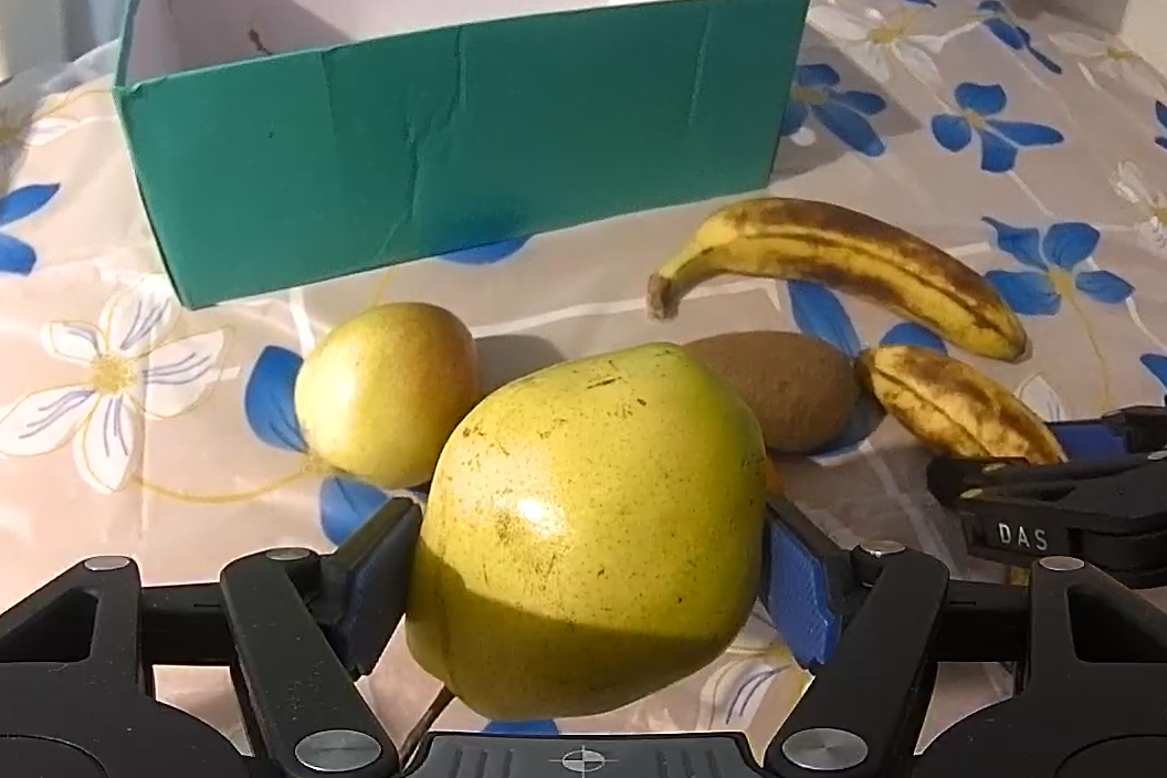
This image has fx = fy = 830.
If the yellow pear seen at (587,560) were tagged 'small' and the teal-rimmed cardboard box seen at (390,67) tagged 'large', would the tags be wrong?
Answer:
no
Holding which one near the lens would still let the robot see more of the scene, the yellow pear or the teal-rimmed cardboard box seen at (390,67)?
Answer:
the yellow pear
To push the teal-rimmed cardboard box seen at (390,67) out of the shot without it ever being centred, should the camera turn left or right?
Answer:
right
